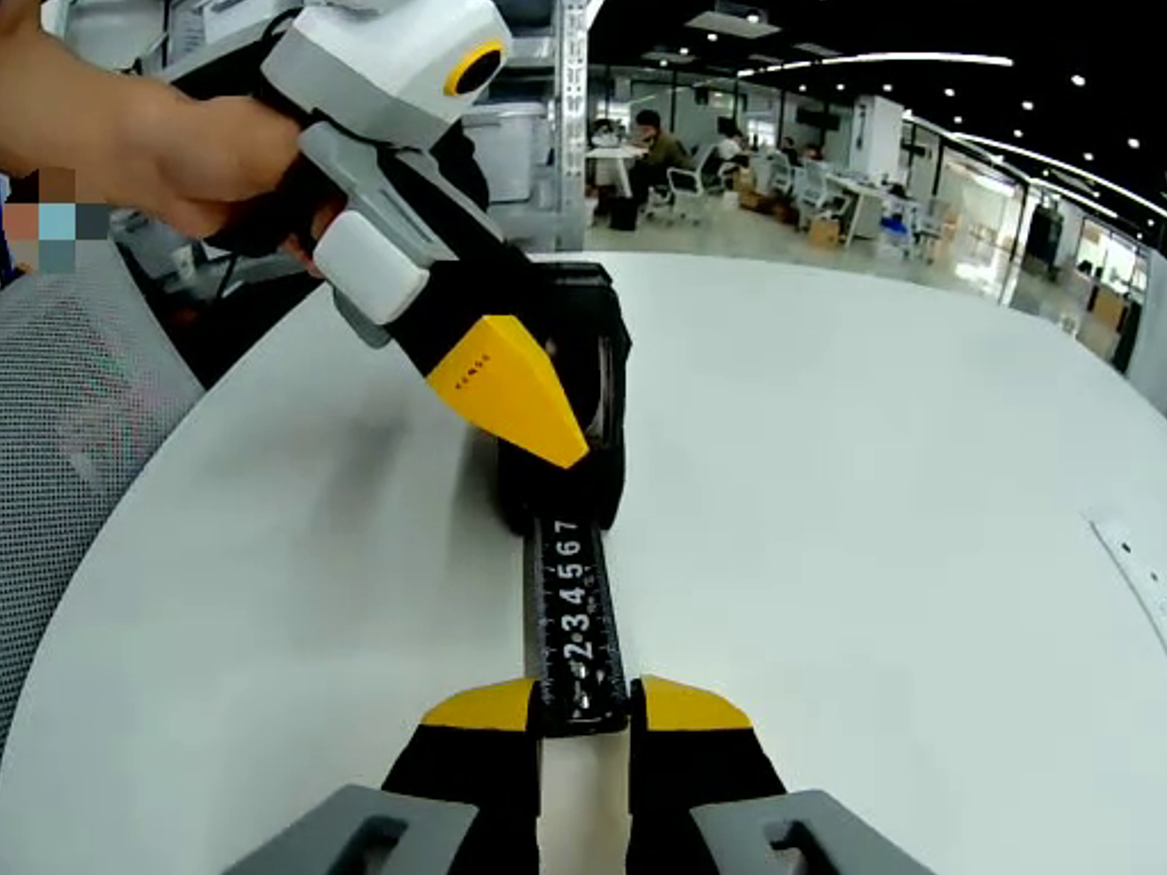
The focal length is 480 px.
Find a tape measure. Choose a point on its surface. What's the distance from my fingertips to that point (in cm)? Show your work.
Where the fingertips would meet: pixel (603, 662), depth ≈ 12.5 cm
Tape measure: pixel (585, 681), depth ≈ 11.5 cm
Ahead = object depth - fingertip depth = 11.5 - 12.5 = -1.0 cm
Right of the fingertips ≈ -0.5 cm
Down from the fingertips ≈ 0.1 cm
Straight-line distance = √(ahead² + right² + down²) = √((-1.0)² + (-0.5)² + 0.1²) = 1.1 cm
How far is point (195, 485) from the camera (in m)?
0.197
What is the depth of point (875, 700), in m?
0.122
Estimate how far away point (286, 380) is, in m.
0.286
